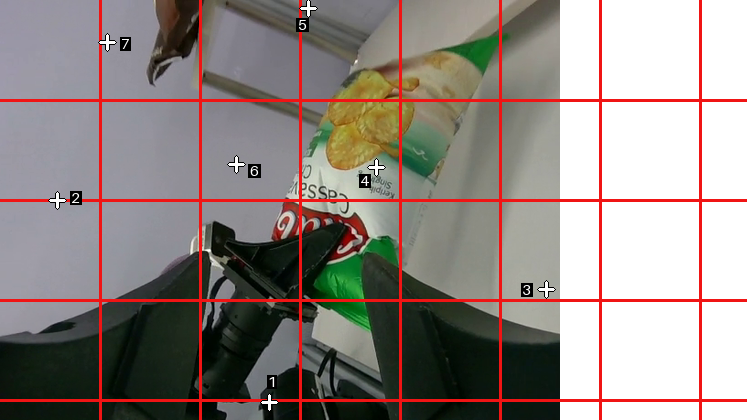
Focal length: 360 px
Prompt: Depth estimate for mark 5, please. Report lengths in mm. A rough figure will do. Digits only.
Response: 812

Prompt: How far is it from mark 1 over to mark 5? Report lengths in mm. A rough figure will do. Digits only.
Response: 794

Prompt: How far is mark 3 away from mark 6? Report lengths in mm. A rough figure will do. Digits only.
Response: 589

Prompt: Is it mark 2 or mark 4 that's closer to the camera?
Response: mark 4

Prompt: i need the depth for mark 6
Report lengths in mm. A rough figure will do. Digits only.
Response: 760

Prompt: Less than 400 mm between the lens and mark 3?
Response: yes

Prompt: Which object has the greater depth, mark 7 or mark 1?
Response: mark 7

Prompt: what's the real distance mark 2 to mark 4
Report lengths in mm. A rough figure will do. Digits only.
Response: 611

